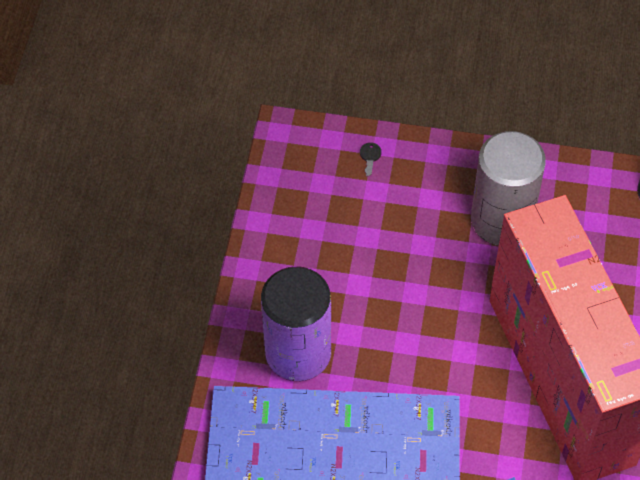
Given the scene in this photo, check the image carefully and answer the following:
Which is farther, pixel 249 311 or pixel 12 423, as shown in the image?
pixel 12 423

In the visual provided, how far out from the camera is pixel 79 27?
2974 mm

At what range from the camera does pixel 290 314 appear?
1.470m

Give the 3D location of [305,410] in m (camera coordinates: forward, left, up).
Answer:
(1.540, 0.014, -0.167)

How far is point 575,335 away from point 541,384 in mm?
131

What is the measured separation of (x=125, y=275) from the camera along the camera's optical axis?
8.833 feet

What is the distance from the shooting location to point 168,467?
2.508m

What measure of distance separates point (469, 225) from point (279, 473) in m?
0.347

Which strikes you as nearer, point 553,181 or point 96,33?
point 553,181

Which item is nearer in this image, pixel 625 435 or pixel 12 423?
pixel 625 435

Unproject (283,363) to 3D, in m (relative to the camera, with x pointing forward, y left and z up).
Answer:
(1.537, 0.036, -0.121)

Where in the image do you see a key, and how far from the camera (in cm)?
(370, 155), 170.6 cm

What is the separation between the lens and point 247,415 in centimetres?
153.8

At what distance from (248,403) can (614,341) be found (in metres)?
0.370

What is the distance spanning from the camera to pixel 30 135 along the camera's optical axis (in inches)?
112.04

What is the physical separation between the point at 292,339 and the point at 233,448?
12.6 cm

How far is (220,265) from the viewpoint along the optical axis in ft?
8.861

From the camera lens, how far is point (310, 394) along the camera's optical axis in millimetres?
1549
